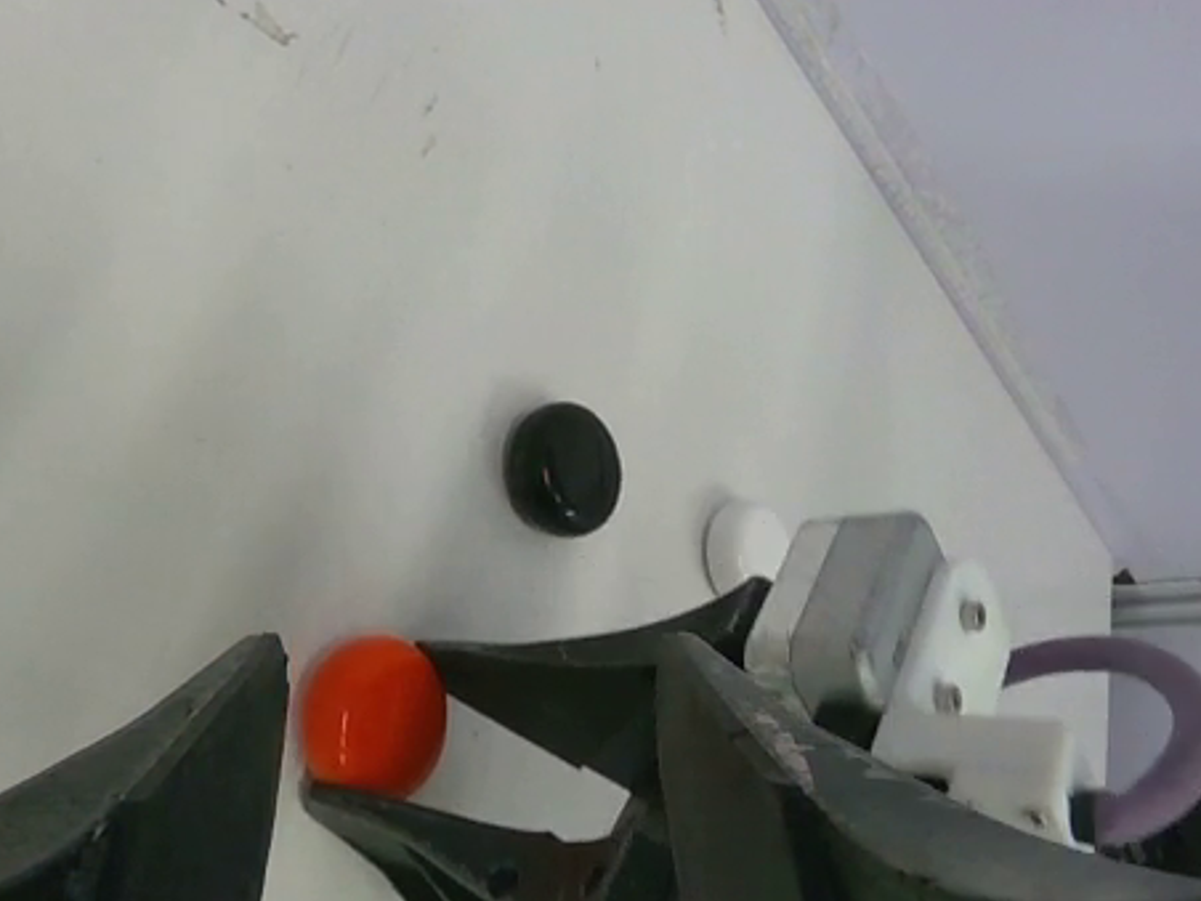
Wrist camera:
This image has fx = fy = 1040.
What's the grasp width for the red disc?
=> It's about 4.1 cm across.
